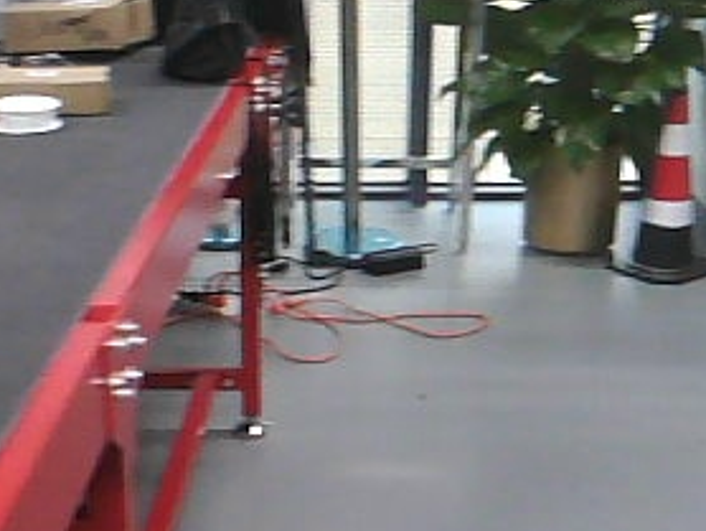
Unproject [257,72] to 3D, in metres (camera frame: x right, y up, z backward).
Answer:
(-0.179, 0.361, -2.369)

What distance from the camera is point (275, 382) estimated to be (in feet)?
9.23

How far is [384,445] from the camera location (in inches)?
98.84

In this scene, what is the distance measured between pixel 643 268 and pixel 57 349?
8.482ft

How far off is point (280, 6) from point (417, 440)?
0.97 meters

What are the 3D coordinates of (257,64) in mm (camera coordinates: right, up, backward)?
(-184, 385, -2427)

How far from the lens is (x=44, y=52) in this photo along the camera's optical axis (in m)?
2.44

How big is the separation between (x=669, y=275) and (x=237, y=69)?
1.58 metres

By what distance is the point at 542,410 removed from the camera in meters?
2.66

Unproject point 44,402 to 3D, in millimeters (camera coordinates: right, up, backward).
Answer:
(-241, -107, -968)

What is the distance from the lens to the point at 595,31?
10.703ft

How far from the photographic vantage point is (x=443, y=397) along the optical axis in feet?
8.98

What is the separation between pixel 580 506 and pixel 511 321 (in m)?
0.92

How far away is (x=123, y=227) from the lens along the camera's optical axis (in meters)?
1.40

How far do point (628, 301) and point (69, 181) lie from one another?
202.8cm

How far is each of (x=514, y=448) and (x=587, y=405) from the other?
26.5cm

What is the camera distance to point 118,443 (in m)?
1.15

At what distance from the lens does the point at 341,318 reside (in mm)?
3176
